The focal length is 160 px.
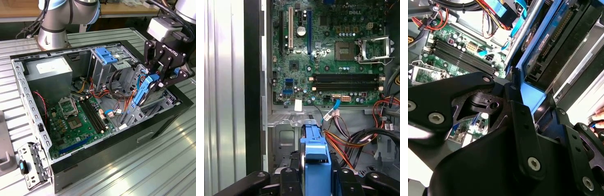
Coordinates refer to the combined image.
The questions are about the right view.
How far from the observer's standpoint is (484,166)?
63 mm

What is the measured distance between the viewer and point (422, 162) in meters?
0.063

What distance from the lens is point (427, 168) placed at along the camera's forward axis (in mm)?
63

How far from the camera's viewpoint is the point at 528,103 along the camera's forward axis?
0.145m

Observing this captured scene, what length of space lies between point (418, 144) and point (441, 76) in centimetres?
32.5

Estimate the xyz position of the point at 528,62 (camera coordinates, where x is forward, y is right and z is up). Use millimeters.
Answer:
(150, 22, 33)

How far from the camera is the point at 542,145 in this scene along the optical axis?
3.32 inches

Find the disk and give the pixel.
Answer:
(549, 38)

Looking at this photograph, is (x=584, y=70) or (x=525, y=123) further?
(x=584, y=70)

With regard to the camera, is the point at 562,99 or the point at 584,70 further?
the point at 562,99

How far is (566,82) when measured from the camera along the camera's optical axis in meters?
0.200

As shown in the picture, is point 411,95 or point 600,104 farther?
point 600,104

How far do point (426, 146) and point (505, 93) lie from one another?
0.056m

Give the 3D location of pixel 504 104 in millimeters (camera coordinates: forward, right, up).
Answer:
(103, -1, -4)

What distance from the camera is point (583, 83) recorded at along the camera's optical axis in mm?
191

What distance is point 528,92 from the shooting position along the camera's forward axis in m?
0.141

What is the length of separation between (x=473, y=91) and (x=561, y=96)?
143 millimetres

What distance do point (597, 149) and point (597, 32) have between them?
0.479 feet
